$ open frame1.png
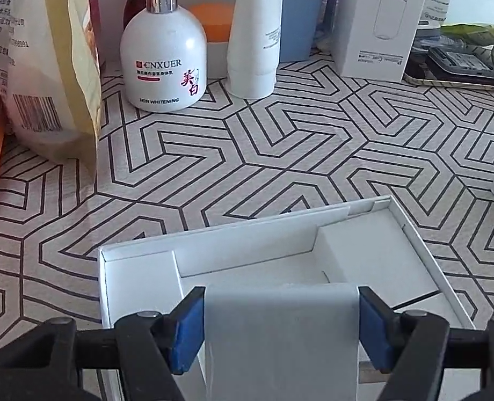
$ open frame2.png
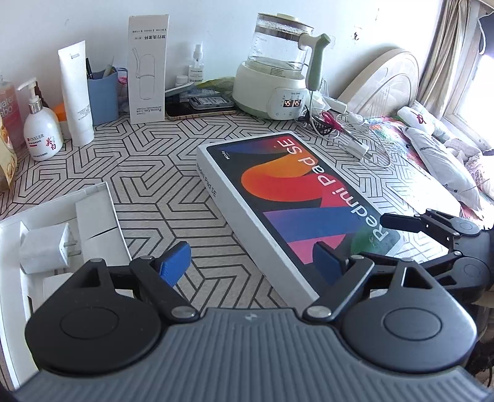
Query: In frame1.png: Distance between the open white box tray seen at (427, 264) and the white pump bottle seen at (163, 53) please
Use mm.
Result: approx. 243 millimetres
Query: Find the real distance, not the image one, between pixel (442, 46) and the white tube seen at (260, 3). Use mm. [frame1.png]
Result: approx. 294 millimetres
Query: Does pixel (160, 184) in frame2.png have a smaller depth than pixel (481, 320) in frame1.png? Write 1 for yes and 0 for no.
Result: 0
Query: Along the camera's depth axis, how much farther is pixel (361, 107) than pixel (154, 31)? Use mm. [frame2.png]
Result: approx. 747 millimetres
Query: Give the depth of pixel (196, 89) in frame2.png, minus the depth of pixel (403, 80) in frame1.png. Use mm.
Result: 78 millimetres
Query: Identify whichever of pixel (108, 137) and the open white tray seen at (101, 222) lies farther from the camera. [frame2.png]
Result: pixel (108, 137)
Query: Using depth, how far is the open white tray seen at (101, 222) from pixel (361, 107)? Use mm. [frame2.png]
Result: approx. 1200 millimetres
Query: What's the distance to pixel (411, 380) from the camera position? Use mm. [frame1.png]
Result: approx. 67 millimetres
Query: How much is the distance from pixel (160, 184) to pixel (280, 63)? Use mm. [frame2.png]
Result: approx. 343 millimetres
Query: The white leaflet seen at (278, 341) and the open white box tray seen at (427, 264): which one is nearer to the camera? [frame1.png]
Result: the white leaflet
